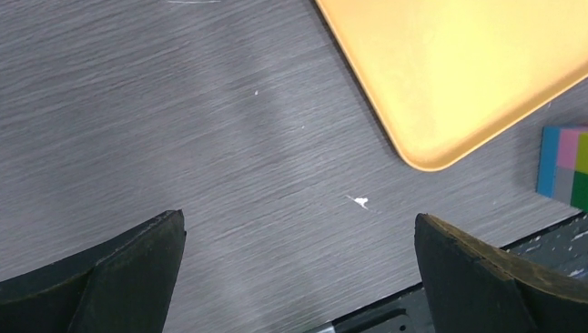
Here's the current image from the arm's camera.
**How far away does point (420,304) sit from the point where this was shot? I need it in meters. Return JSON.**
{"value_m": 0.373}

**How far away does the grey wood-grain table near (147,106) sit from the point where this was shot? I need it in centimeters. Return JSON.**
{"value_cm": 29.9}

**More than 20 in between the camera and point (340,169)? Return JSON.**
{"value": false}

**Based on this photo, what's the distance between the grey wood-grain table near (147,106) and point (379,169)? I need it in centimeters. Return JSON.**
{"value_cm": 19.4}

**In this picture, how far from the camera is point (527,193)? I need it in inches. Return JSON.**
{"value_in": 14.3}

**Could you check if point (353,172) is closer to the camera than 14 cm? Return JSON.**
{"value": false}

